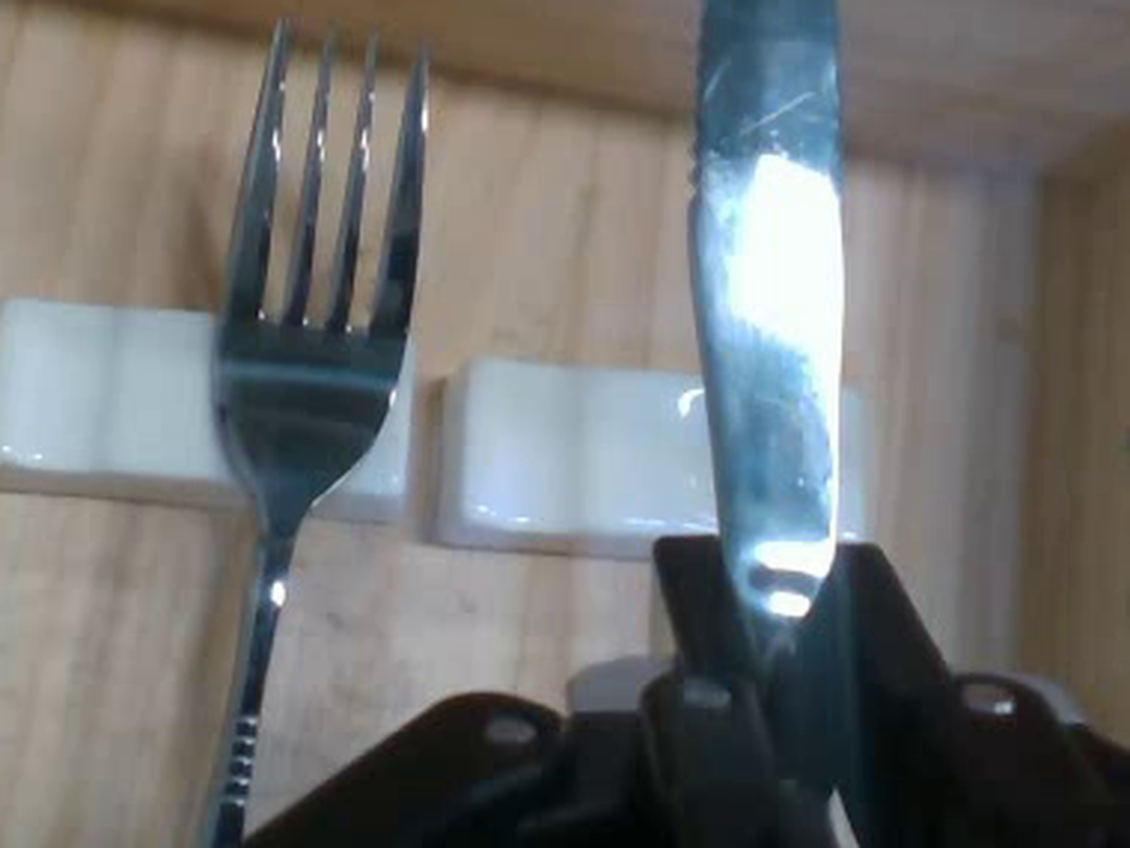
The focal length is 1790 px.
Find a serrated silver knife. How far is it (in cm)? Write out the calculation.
Location: (765, 209)
Edges: (698, 139), (841, 137)
Apparent size = sqrt((841 - 698)**2 + (139 - 137)**2) = 143 px
True size ~ 1.3 cm
Depth = focal length * true size / apparent size = 1790 * 1.3 / 143 = 16.3 cm
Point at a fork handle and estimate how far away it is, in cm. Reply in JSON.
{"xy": [239, 769], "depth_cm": 30.0}
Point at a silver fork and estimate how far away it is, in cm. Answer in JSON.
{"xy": [304, 382], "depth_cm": 31.3}
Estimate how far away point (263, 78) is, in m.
0.326
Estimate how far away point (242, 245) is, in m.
0.318
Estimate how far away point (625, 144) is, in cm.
36.3
